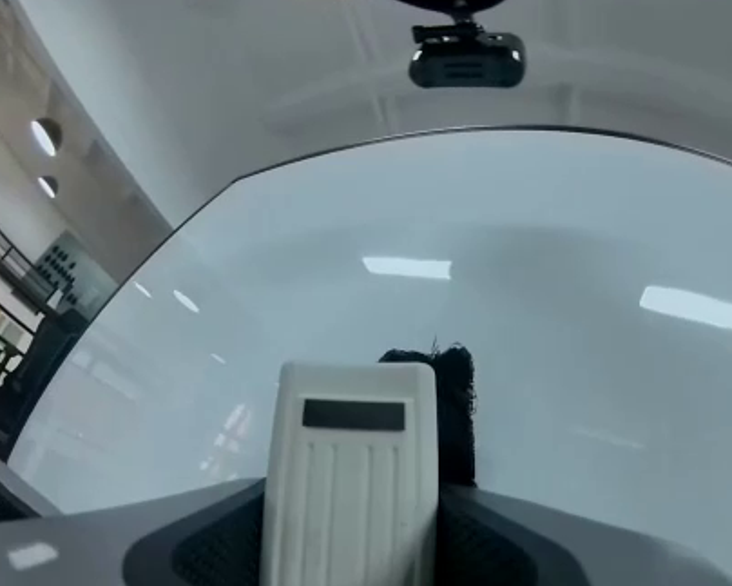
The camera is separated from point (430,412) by 7.6 cm.
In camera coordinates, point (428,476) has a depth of 6.6 cm.
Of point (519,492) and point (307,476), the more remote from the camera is point (519,492).
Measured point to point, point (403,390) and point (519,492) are 7.2 cm apart.
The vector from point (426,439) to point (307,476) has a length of 3.7 cm.
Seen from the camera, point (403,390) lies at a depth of 7.9 cm.
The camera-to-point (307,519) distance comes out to 5.8 cm.
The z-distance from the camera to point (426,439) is 7.1 cm.
